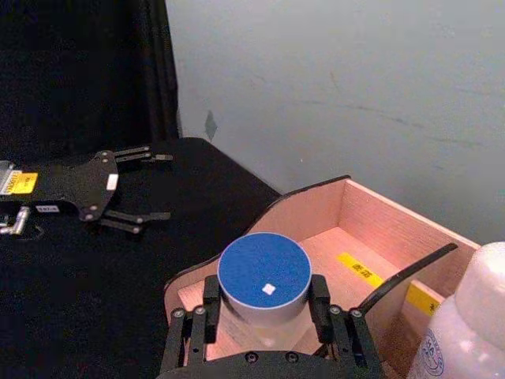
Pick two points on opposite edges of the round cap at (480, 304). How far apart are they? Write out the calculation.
Real span ≈ 3.2 cm
Edges: (480, 249), (480, 335)
Span in pixels = 335 − 249 = 86 px
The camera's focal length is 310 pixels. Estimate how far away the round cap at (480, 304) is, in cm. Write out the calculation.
Depth = focal length × real span ÷ span in pixels = 310 × 3.2 ÷ 86 = 11.5 cm
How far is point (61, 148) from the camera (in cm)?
83.1
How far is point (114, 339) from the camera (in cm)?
30.3
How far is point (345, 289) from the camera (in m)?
0.249
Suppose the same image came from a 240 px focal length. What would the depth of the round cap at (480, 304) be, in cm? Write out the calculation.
Depth = focal length × real span ÷ span in pixels = 240 × 3.2 ÷ 86 = 8.9 cm
